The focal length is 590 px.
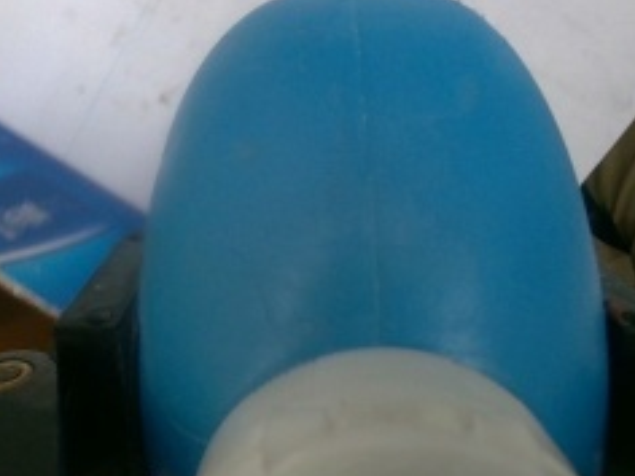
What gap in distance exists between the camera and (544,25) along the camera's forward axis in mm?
362

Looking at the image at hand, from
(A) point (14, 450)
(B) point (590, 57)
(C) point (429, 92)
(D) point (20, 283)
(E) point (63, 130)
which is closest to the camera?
(A) point (14, 450)

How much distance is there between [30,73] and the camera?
38.3 cm

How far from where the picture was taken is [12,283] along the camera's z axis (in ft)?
0.809

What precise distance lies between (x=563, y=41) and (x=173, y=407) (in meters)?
0.365

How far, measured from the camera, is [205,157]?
0.264 feet

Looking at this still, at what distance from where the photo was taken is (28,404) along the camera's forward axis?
6.4 cm

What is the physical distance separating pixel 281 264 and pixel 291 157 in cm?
1.5

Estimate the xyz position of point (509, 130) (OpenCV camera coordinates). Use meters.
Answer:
(0.027, -0.015, 0.082)

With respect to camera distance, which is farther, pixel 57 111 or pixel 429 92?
pixel 57 111

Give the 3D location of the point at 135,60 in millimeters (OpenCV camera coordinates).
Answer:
(-121, -118, 377)

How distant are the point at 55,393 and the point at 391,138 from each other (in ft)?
0.171

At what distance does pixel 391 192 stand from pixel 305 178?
0.44 inches

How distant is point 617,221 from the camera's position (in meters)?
0.546

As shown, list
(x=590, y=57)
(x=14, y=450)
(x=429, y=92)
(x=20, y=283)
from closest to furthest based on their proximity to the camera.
(x=14, y=450) < (x=429, y=92) < (x=20, y=283) < (x=590, y=57)

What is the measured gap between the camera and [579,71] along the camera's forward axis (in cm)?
36.8

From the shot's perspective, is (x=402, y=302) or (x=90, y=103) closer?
(x=402, y=302)

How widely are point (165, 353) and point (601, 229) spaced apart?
0.572 m

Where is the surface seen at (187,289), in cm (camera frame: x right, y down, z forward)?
(-1.7, 0.7, 7.5)

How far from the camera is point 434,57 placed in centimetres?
8.4

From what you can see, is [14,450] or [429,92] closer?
[14,450]

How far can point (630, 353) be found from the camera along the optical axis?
80mm

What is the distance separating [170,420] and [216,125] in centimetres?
4.0
